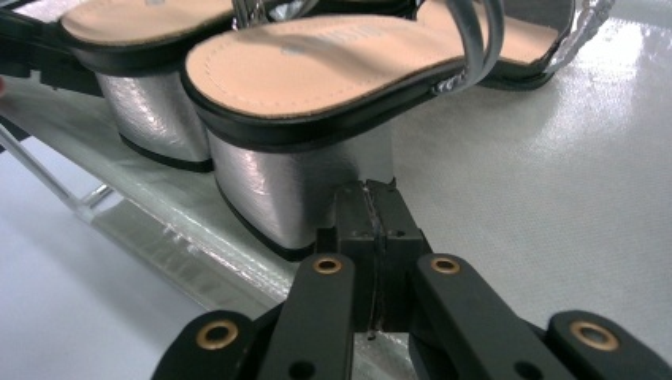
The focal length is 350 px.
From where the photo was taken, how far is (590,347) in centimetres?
5.1

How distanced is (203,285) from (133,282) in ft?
0.216

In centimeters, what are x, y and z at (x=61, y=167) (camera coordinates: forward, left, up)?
(38.3, 30.7, 2.7)

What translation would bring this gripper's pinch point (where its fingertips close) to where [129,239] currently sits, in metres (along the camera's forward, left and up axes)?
(0.208, 0.202, -0.038)

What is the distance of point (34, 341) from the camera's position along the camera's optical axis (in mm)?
274

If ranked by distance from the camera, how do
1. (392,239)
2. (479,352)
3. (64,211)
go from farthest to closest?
(64,211)
(392,239)
(479,352)

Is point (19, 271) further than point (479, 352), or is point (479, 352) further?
point (19, 271)

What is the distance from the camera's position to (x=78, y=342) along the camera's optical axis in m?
0.272

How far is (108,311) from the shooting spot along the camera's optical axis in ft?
0.940

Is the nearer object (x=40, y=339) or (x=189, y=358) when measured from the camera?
(x=189, y=358)

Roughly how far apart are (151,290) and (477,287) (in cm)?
30.5

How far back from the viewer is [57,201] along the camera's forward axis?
0.356m

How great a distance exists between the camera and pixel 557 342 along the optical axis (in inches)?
2.14

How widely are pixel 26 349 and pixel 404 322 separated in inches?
13.20

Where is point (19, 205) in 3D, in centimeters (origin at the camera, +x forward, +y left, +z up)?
(35.6, 32.8, -1.5)

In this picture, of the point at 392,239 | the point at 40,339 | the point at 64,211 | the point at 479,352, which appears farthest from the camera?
the point at 64,211

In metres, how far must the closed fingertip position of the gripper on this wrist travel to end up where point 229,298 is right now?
0.214

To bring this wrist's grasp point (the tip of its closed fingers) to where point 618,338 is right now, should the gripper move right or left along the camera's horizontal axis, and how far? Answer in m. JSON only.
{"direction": "right", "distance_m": 0.035}

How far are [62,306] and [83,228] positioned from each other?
78mm

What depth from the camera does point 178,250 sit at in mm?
315

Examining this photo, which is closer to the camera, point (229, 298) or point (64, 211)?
point (229, 298)

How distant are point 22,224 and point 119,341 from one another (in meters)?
0.179

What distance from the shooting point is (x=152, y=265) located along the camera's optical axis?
306 millimetres

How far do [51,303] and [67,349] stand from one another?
0.159 ft

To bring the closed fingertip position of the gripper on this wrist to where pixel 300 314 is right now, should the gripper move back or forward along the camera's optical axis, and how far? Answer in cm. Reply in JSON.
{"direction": "back", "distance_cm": 5.4}

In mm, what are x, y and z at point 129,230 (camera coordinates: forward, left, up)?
(328, 197, -38)

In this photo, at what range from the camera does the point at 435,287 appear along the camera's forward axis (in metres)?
0.065
